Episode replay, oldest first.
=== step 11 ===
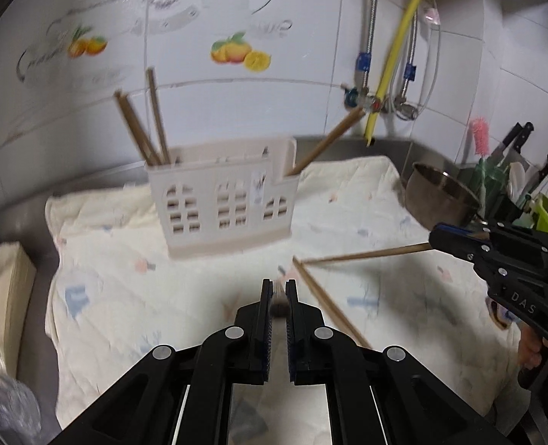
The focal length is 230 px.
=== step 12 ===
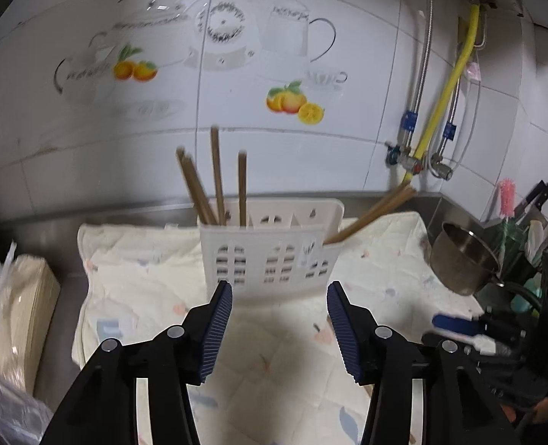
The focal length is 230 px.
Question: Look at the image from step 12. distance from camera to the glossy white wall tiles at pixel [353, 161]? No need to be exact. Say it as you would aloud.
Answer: forty-two centimetres

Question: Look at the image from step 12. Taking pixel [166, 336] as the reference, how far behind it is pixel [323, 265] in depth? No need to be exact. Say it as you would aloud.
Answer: twenty-six centimetres

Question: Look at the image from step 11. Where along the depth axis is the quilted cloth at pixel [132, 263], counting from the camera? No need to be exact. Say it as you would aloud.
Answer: twenty-nine centimetres

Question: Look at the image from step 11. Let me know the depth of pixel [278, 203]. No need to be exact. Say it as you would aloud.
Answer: thirty-two centimetres

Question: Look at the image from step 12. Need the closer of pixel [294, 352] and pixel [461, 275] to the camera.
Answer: pixel [294, 352]

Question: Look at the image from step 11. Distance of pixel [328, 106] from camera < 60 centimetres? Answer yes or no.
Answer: yes

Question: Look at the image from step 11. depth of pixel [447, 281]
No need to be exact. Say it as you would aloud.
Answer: thirty centimetres

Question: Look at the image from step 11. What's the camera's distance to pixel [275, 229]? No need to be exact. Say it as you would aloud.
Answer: thirty-four centimetres

